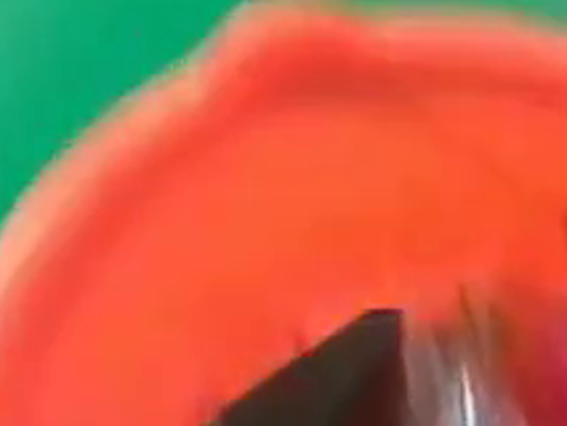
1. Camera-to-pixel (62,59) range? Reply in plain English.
Roughly 35.1 cm.
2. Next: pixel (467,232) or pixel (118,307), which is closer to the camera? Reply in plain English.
The nearer one is pixel (118,307).
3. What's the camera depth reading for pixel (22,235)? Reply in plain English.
Looks like 16.4 cm.
